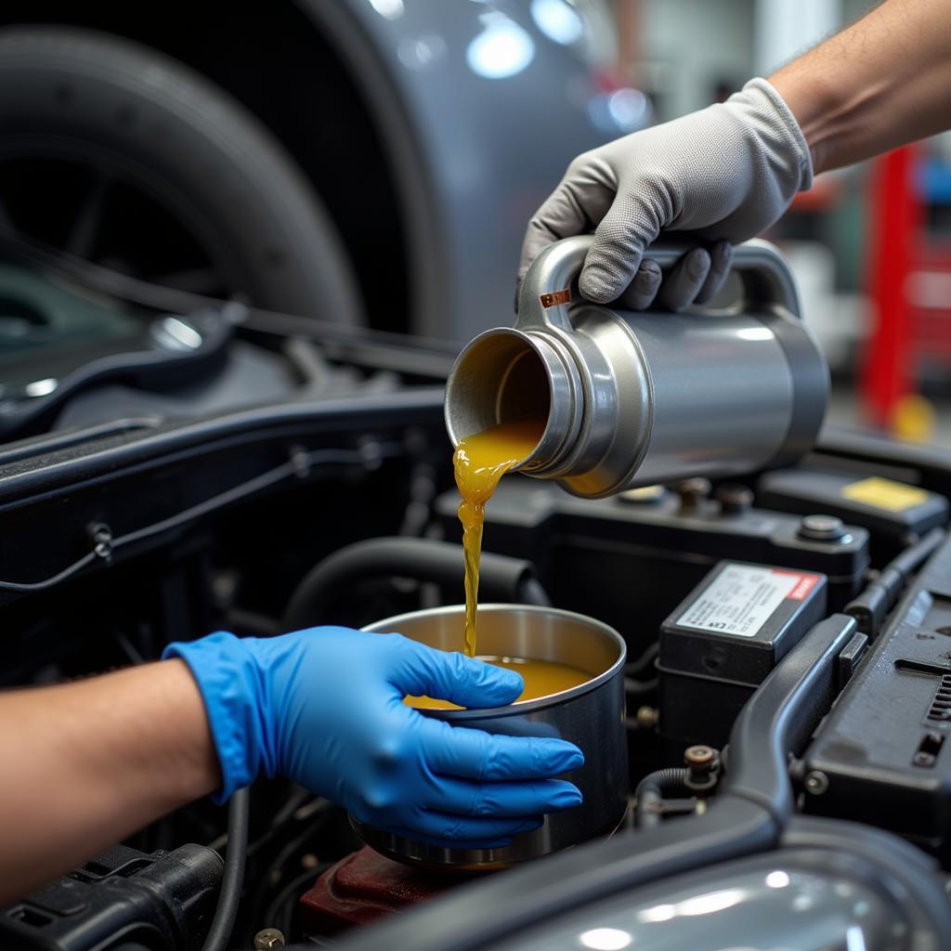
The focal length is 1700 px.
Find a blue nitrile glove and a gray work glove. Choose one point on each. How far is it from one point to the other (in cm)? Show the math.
Blue nitrile glove: at (377, 734), depth: about 71.7 cm
Gray work glove: at (678, 196), depth: about 86.0 cm
Gap in the image plane: about 29.0 cm
Depth gap = 86.0 - 71.7 = 14.3 cm
Distance = sqrt(gap in the image plane^2 + depth gap^2) = sqrt(29.0^2 + 14.3^2) = 32.3 cm
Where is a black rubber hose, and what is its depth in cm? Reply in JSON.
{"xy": [408, 566], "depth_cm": 94.7}
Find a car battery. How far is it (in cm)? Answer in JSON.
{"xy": [647, 547], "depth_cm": 97.8}
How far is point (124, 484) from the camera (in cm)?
89.0
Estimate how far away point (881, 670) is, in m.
0.78
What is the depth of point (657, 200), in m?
0.86
